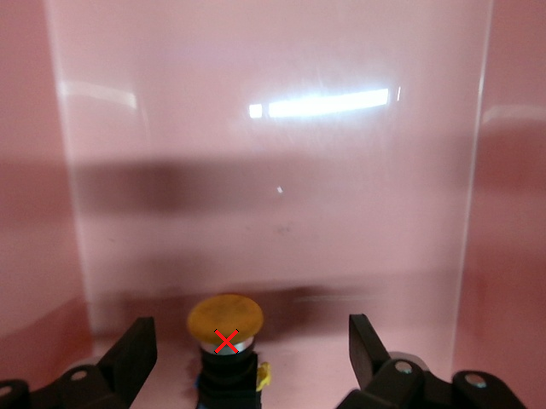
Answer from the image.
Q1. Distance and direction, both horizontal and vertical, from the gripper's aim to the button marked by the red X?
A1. 1.3 centimetres left; 0.7 centimetres down

